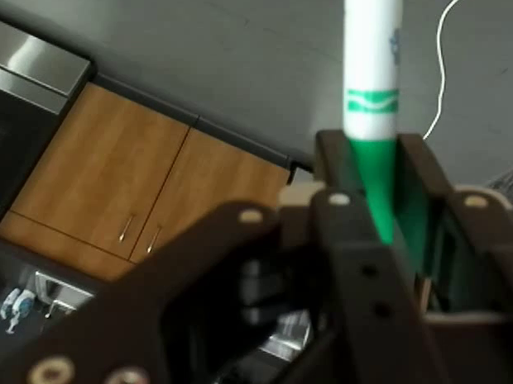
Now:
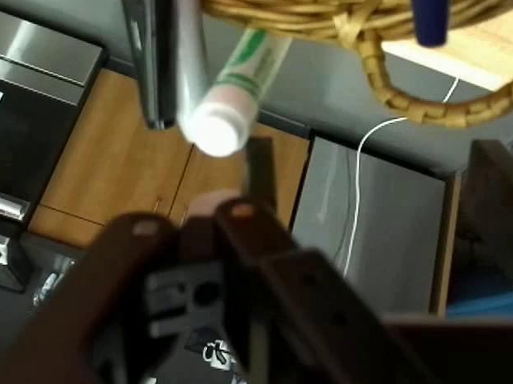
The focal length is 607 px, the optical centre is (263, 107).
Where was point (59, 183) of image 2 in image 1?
[31, 190]
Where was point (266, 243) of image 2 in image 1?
on the gripper
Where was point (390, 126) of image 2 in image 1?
hidden
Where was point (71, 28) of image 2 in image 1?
[61, 39]
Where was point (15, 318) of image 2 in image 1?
out of view
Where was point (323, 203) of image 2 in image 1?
hidden
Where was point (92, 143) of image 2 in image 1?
[70, 153]
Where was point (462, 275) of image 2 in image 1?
hidden
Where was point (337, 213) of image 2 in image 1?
hidden
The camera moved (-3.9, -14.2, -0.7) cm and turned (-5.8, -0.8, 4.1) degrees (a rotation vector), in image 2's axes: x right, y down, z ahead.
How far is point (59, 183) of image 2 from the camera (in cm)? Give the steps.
In image 1: (31, 190)
Lens distortion: small
Without the rotation = (31, 190) rotated by (5.8, 0.8, -4.1) degrees = (47, 144)
Disparity in y = 144 - 183 = -39 px
Pixels from centre = 144 - 107 = 37 px
Depth = (focal length * move down - pixels from centre * move ahead) / disparity = (607 * (-14.2) - 37 * (-0.7)) / (-39) = (-8619.4 - (-25.9)) / (-39) = -8593.5 / (-39) = 220.3 cm
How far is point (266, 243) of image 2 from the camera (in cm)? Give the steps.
In image 1: it moves with the camera, so can't triangulate
Estimated depth ≈ 11.0 cm
